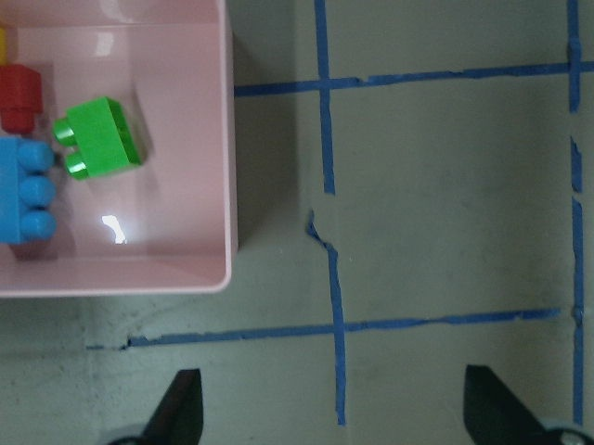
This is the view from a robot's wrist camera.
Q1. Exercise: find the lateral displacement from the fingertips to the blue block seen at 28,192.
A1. I'd say 25.4cm to the left.

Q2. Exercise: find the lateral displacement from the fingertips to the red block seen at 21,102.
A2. I'd say 25.9cm to the left.

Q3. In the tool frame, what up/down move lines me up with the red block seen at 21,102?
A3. Move the gripper 14.4cm up.

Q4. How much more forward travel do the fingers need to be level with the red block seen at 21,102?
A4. I'd say 23.4cm.

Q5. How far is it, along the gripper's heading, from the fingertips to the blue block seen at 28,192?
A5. Roughly 22.9cm.

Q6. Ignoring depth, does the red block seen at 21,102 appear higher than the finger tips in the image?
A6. Yes.

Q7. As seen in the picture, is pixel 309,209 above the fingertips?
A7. Yes.

